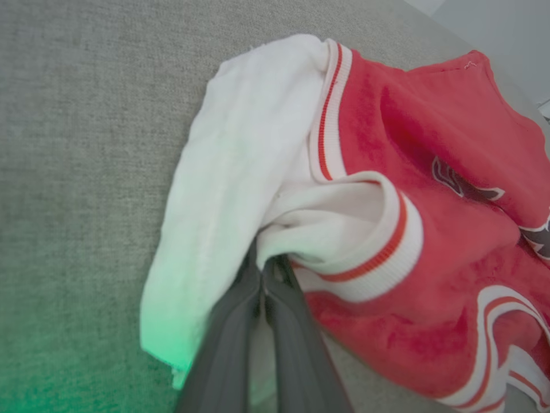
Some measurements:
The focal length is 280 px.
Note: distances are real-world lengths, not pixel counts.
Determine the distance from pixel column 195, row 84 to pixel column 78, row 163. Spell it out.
sixty-two millimetres
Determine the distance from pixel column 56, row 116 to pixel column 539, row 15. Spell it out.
nine hundred ninety-two millimetres
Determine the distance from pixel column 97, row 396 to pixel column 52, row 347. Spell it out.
nineteen millimetres
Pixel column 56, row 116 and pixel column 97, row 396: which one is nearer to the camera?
pixel column 97, row 396
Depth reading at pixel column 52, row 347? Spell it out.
seventy-seven millimetres
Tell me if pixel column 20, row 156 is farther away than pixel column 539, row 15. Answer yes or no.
no
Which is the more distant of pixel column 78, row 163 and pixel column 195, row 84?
pixel column 195, row 84
